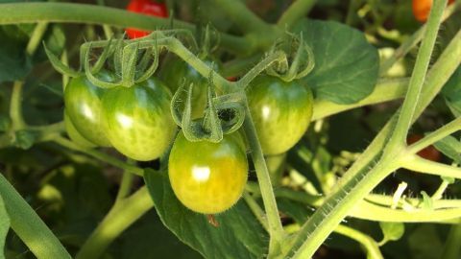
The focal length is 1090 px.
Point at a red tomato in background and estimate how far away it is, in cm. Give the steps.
Location: (426, 151)
Opposite edges: (409, 136), (439, 160)
Apparent size = √((439 − 409)² + (160 − 136)²) = 38 px
Physical size ≈ 2.0 cm
Depth = focal length × physical size / apparent size = 1090 × 2.0 / 38 = 57.4 cm
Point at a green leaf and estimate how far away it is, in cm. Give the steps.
Location: (339, 61)
Opposite edges: (314, 20), (362, 98)
Apparent size = √((362 − 314)² + (98 − 20)²) = 92 px
Physical size ≈ 4.1 cm
Depth = focal length × physical size / apparent size = 1090 × 4.1 / 92 = 48.6 cm
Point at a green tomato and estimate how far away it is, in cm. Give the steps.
Location: (208, 173)
Opposite edges: (170, 179), (247, 166)
Apparent size = √((247 − 170)² + (179 − 166)²) = 78 px
Physical size ≈ 2.7 cm
Depth = focal length × physical size / apparent size = 1090 × 2.7 / 78 = 37.7 cm
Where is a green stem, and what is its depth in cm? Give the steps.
Location: (264, 186)
Opposite edges: (247, 104), (279, 249)
Apparent size = √((279 − 247)² + (249 − 104)²) = 148 px
Physical size ≈ 5.4 cm
Depth = focal length × physical size / apparent size = 1090 × 5.4 / 148 = 39.8 cm
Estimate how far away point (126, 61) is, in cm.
37.1
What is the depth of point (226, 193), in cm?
37.8
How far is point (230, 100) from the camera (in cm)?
36.4
